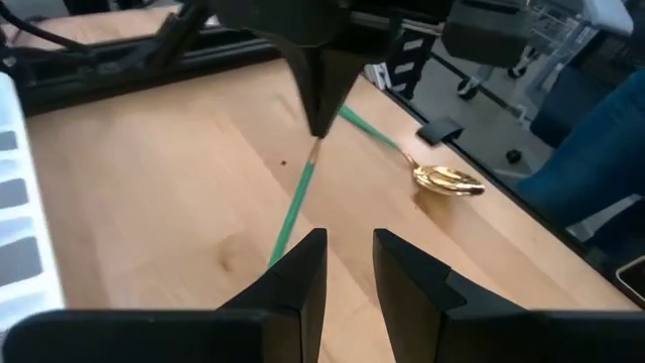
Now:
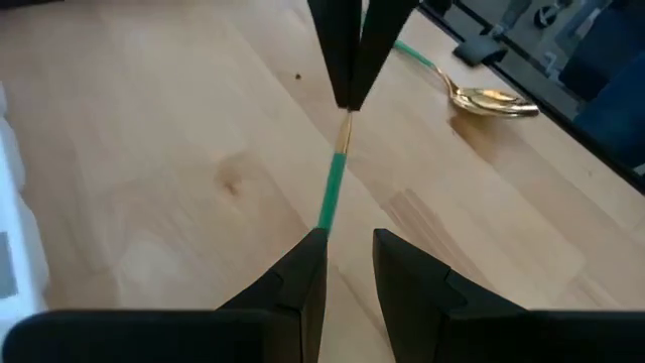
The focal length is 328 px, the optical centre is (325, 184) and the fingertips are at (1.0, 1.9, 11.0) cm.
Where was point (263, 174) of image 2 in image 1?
[252, 252]
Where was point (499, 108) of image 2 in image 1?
[449, 185]
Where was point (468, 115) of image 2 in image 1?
[428, 191]
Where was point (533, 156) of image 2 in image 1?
[485, 227]
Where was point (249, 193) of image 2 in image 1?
[240, 268]
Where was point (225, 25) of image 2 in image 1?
[223, 119]
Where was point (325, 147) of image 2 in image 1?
[305, 225]
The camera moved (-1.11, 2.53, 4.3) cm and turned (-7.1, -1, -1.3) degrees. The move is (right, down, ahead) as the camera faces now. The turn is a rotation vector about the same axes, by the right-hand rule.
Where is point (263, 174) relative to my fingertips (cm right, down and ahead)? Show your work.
Same point in image 1: (252, 252)
Lens distortion: small
Without the rotation = (252, 252) rotated by (7.1, 1, 1.3) degrees = (258, 209)
Parallax in y = 209 - 174 = 35 px
Pixels from centre = 209 - 184 = 25 px
Depth = (focal length * move down - pixels from centre * move ahead) / parallax = (328 * 2.53 - 25 * 4.3) / 35 = (829.84 - 107.5) / 35 = 722.34 / 35 = 20.6 cm
Right of the camera = (x - centre x) * depth / focal length = (263 - 325) * 20.6 / 328 = -3.9 cm
Down from the camera = (y - centre y) * depth / focal length = (174 - 184) * 20.6 / 328 = -0.6 cm
From the fingertips = (right, down, depth) - fingertips = (-3.9, -0.6, 20.6) - (1.0, 1.9, 11.0) = (-4.9, -2.5, 9.6) cm
Would the fingertips close on that exact spot? no
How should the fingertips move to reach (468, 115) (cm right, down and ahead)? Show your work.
Same point in image 1: (428, 191)
Lens distortion: small
Without the rotation = (428, 191) rotated by (7.1, 1, 1.3) degrees = (435, 153)
Parallax in y = 153 - 115 = 38 px
Pixels from centre = 153 - 184 = -31 px
Depth = (focal length * move down - pixels from centre * move ahead) / parallax = (328 * 2.53 - (-31) * 4.3) / 38 = (829.84 - (-133.3)) / 38 = 963.14 / 38 = 25.3 cm
Right of the camera = (x - centre x) * depth / focal length = (468 - 325) * 25.3 / 328 = 11.0 cm
Down from the camera = (y - centre y) * depth / focal length = (115 - 184) * 25.3 / 328 = -5.3 cm
From the fingertips = (right, down, depth) - fingertips = (11.0, -5.3, 25.3) - (1.0, 1.9, 11.0) = (10.0, -7.2, 14.3) cm
Would the fingertips close on that exact spot? no
